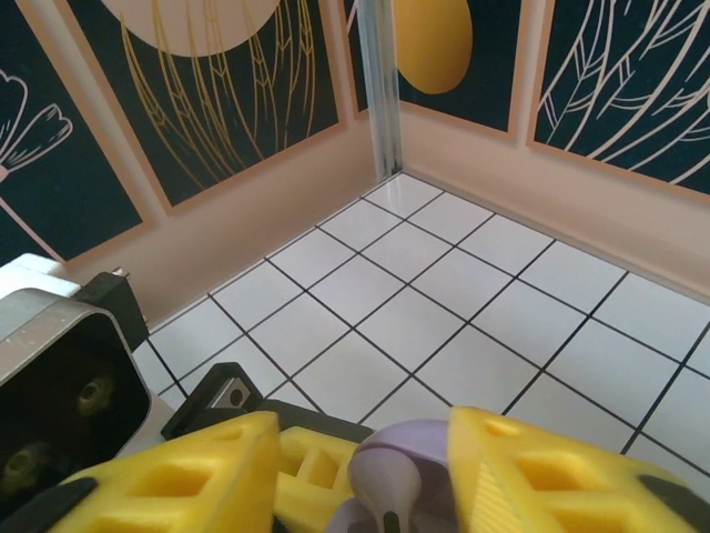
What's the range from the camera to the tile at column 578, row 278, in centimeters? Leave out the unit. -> 55.9
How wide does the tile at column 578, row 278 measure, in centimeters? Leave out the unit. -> 9.2
